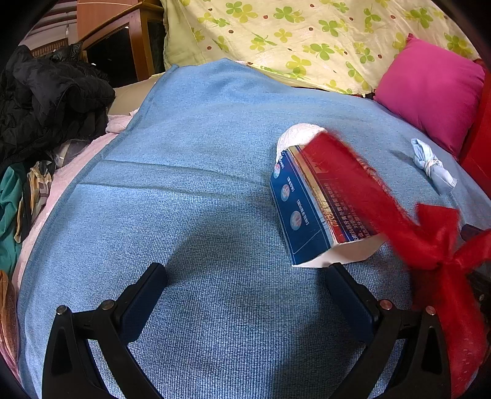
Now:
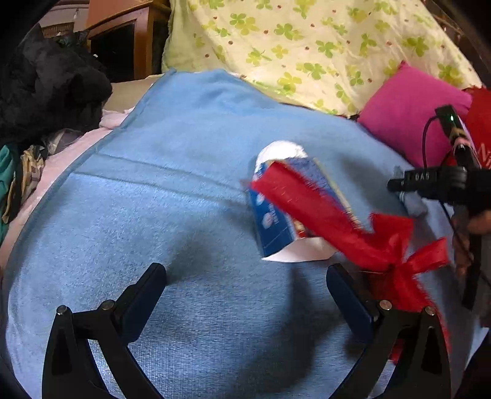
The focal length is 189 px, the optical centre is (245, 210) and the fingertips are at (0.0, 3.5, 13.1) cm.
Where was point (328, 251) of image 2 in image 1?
[368, 251]
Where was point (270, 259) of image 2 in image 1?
[302, 266]
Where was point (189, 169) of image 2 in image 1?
[201, 166]
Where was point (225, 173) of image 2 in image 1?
[241, 166]
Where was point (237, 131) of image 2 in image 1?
[251, 119]
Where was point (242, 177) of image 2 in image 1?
[262, 169]
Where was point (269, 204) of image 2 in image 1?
[297, 200]
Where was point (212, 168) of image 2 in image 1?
[226, 161]
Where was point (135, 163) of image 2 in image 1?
[142, 165]
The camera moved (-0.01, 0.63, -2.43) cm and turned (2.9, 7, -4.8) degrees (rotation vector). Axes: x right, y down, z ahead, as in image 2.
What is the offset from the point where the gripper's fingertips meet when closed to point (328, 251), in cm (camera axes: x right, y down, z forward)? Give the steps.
In image 1: (368, 251)
Lens distortion: too large to triangulate
Estimated depth ~ 12.7 cm
Right of the camera ~ 6.1 cm
Down from the camera ~ 3.0 cm
Offset = (right, down, depth) - fingertips = (6.1, 3.0, 12.7) - (0.0, 3.5, 13.1) = (6.1, -0.5, -0.4) cm
Between the fingers? no
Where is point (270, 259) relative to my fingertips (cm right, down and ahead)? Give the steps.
In image 1: (302, 266)
Lens distortion: too large to triangulate
Estimated depth ~ 13.1 cm
Right of the camera = (x - centre x) * depth / focal length = (270 - 245) * 13.1 / 189 = 1.7 cm
Down from the camera = (y - centre y) * depth / focal length = (259 - 210) * 13.1 / 189 = 3.4 cm
Offset = (right, down, depth) - fingertips = (1.7, 3.4, 13.1) - (0.0, 3.5, 13.1) = (1.7, -0.1, 0.0) cm
Between the fingers? yes
